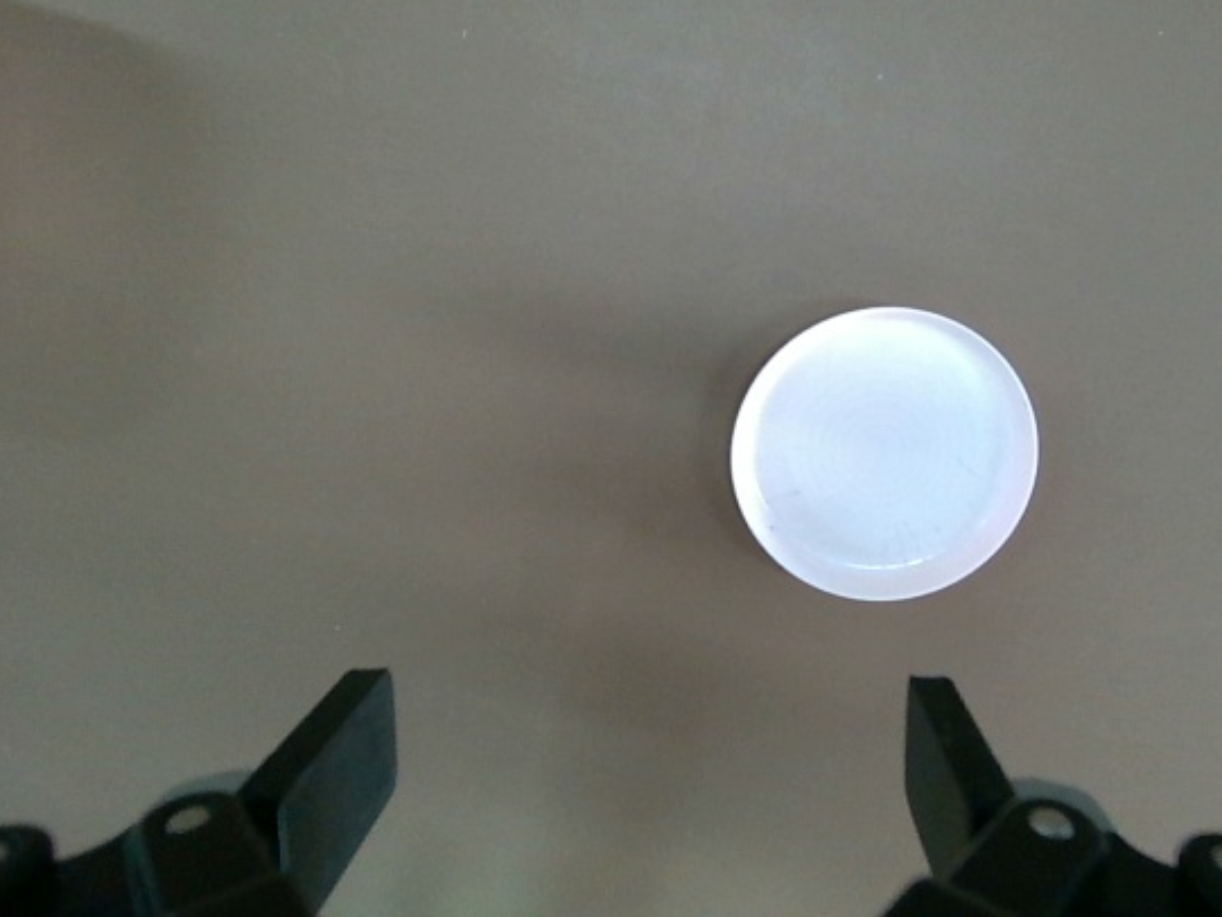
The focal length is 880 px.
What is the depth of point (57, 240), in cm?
53.4
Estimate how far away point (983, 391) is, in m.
0.529
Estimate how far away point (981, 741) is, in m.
0.125
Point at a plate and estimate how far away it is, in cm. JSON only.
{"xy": [884, 437], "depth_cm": 54.1}
